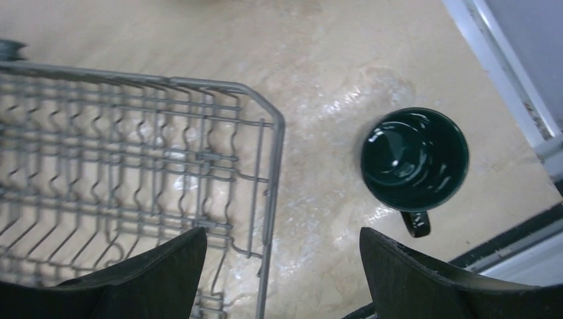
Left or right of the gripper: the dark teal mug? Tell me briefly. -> The lateral correction needed for the dark teal mug is to the right.
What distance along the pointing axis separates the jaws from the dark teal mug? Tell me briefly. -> The axial distance from the jaws to the dark teal mug is 15.5 centimeters.
